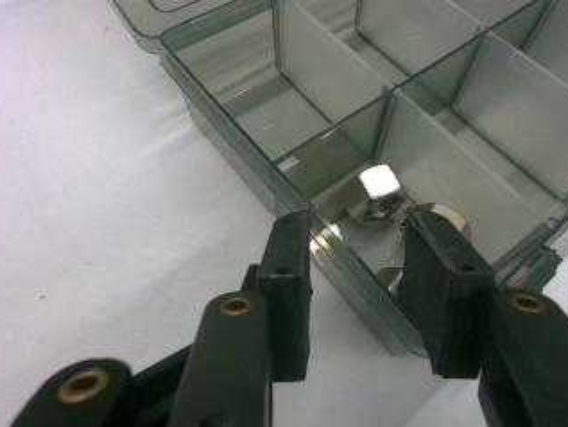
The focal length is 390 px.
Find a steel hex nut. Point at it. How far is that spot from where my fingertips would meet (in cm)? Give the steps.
Where the fingertips would meet: at (361, 241), depth ≈ 11.4 cm
Steel hex nut: at (373, 192), depth ≈ 12.3 cm
Forward = object depth - fingertip depth = 12.3 - 11.4 = 0.9 cm
Right of the fingertips ≈ 0.5 cm
Down from the fingertips ≈ -1.5 cm
Straight-line distance = sqrt(forward^2 + right^2 + down^2) = sqrt(0.9^2 + 0.5^2 + (-1.5)^2) = 1.8 cm
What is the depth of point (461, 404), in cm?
12.2
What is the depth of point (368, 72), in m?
0.130
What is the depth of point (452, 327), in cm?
7.0
